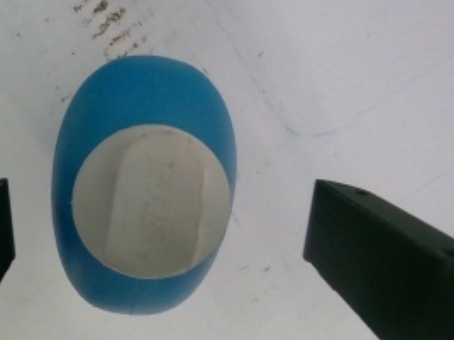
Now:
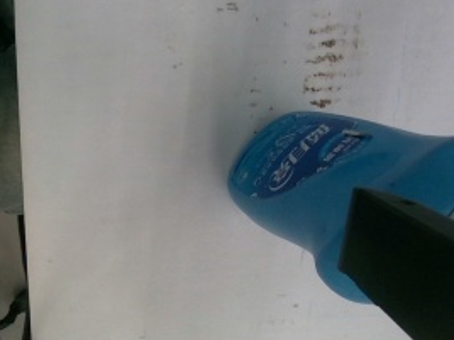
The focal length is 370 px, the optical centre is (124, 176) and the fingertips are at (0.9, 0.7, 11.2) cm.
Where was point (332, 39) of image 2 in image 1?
[102, 1]
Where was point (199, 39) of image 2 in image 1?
out of view
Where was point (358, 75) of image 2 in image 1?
[153, 14]
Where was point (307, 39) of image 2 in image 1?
[78, 18]
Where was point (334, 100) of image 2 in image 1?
[148, 52]
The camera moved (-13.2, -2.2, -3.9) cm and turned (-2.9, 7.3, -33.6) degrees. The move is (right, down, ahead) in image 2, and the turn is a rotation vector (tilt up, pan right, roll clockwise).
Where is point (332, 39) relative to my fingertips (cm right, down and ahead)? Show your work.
Match in image 1: (102, 1)
Lens distortion: small
With the camera's turn undone = (102, 1) rotated by (2.9, -7.3, 33.6) degrees = (165, -17)
Disparity in x = 165 - 332 = -167 px
Pixels from centre = 165 - 124 = 41 px
Depth = (focal length · move right - pixels from centre · move ahead) / disparity = (370 · (-13.2) - 41 · (-3.9)) / (-167) = (-4884 - (-159.9)) / (-167) = -4724.1 / (-167) = 28.3 cm
Right of the camera ≈ 16.1 cm
Down from the camera ≈ -10.6 cm
Offset = (right, down, depth) - fingertips = (16.1, -10.6, 28.3) - (0.9, 0.7, 11.2) = (15.2, -11.3, 17.1) cm
Is that point where the fingertips would close? no
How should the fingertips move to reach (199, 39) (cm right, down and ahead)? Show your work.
Match in image 1: out of view, so can't triangulate
Estimated depth ≈ 27.8 cm
Right of the camera = (x - centre x) · depth / focal length = (199 - 124) · 27.8 / 370 = 5.6 cm
Down from the camera = (y - centre y) · depth / focal length = (39 - 176) · 27.8 / 370 = -10.3 cm
Offset = (right, down, depth) - fingertips = (5.6, -10.3, 27.8) - (0.9, 0.7, 11.2) = (4.7, -11.0, 16.6) cm
Is that point where the fingertips would close? no
